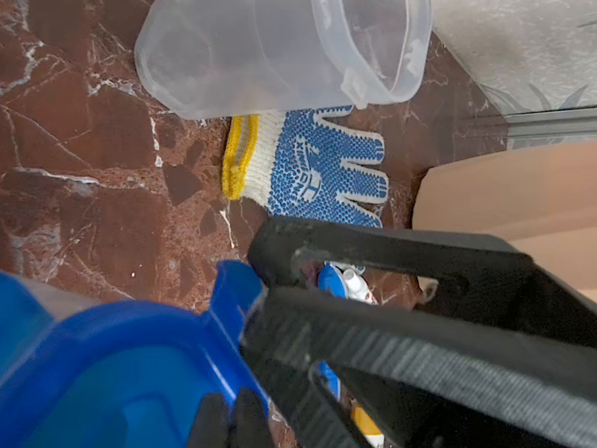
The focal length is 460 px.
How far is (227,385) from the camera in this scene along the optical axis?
12.4 centimetres

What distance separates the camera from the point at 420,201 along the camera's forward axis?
1.735 feet

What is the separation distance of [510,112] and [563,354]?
84.2 cm

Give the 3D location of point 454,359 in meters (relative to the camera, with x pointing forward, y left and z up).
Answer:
(0.091, -0.027, -0.021)

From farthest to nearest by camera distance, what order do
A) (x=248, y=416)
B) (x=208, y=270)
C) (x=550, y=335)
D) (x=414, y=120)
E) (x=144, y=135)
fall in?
(x=414, y=120) → (x=208, y=270) → (x=144, y=135) → (x=550, y=335) → (x=248, y=416)

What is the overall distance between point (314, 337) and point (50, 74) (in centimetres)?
19.0

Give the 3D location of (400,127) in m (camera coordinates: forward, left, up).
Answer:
(0.509, -0.106, 0.100)

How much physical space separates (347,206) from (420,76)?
21.3cm

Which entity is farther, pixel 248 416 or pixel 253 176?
pixel 253 176

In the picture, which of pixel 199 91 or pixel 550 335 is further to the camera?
pixel 199 91

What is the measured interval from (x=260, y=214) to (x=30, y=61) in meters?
0.183

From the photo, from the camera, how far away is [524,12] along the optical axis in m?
0.583

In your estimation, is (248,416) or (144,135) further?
(144,135)

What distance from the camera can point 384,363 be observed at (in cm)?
9.4

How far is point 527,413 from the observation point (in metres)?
0.090

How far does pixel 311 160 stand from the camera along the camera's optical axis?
14.52 inches

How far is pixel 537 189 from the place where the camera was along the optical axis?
1.480 feet

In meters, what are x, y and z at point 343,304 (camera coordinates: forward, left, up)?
(0.097, -0.008, -0.014)

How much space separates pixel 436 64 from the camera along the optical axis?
579 millimetres

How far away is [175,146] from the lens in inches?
10.64

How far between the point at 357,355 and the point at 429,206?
444 millimetres

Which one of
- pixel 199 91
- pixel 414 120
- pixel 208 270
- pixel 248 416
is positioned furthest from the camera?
pixel 414 120

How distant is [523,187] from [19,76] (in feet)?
1.407
